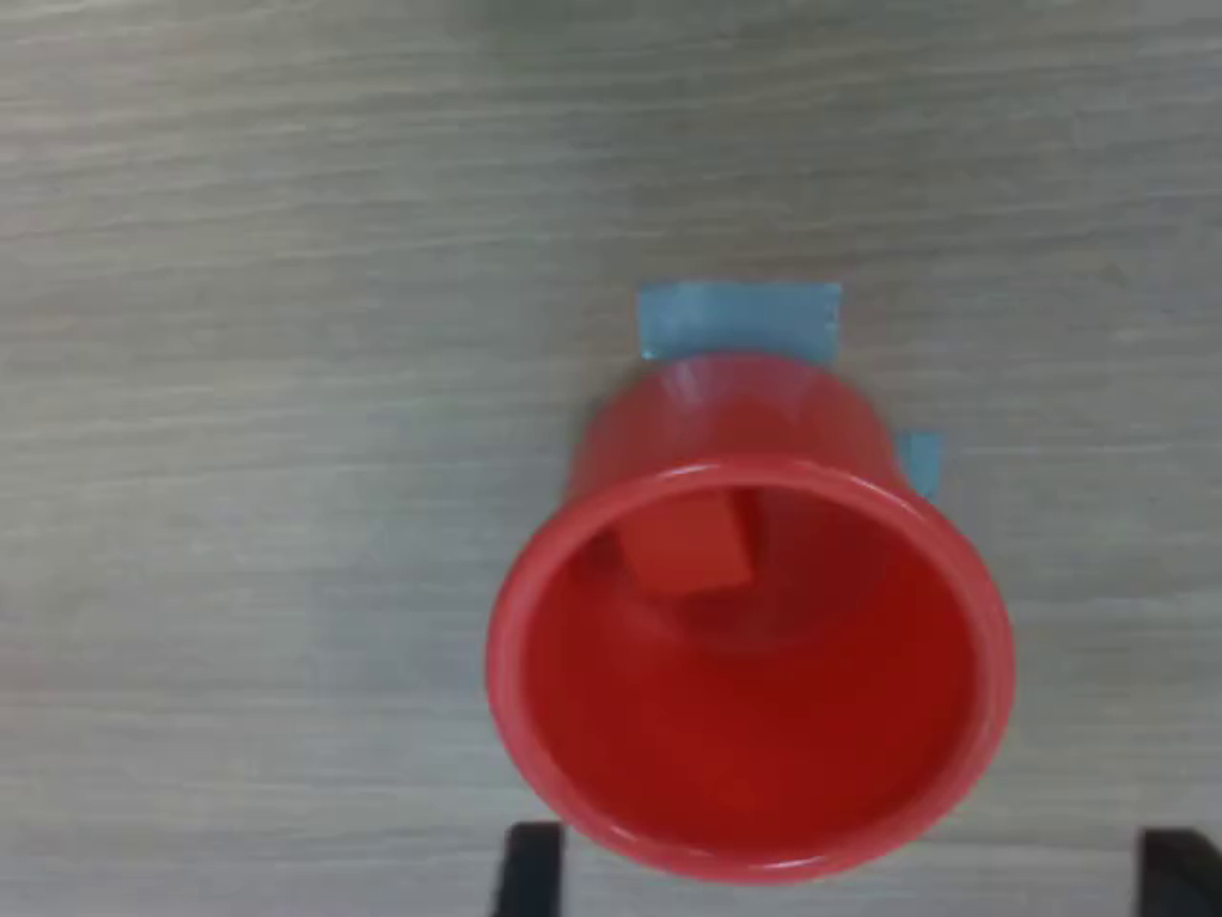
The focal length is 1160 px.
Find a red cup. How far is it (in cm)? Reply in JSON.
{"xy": [753, 650], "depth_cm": 28.3}
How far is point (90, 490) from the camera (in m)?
0.289
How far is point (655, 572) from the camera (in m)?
0.250
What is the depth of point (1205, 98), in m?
0.232
